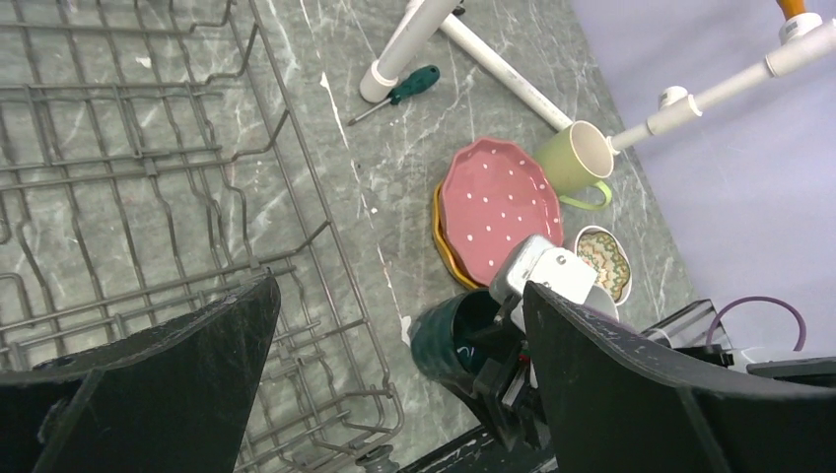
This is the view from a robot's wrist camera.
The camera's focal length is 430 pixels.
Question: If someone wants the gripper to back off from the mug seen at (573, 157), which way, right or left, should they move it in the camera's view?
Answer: left

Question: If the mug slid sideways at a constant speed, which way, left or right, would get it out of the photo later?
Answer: left

